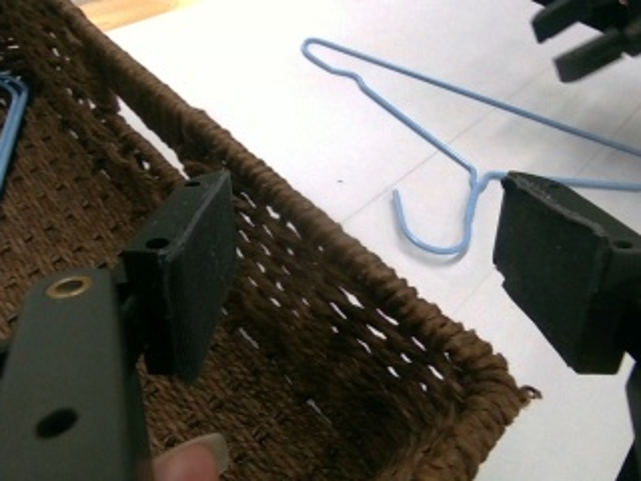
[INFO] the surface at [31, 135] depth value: 30.4 cm
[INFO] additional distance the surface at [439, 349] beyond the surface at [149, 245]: 3.5 cm
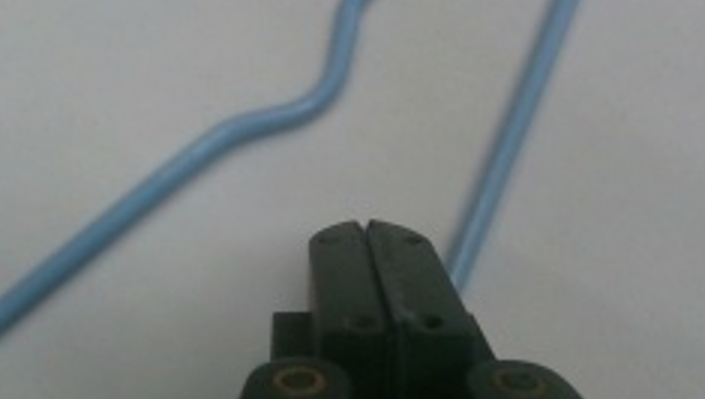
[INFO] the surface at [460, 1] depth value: 13.8 cm
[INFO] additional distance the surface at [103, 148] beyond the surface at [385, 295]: 4.5 cm
